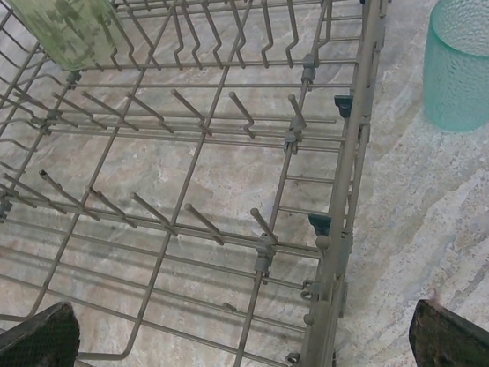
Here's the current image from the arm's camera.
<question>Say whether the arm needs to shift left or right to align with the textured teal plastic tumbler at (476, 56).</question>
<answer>Right.</answer>
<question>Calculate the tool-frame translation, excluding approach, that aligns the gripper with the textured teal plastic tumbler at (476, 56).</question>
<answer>14.8 cm right / 5.7 cm up.</answer>
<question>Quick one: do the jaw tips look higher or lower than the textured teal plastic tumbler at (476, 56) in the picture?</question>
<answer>Lower.</answer>
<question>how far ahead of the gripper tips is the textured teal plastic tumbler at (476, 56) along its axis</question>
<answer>About 16.3 cm.</answer>
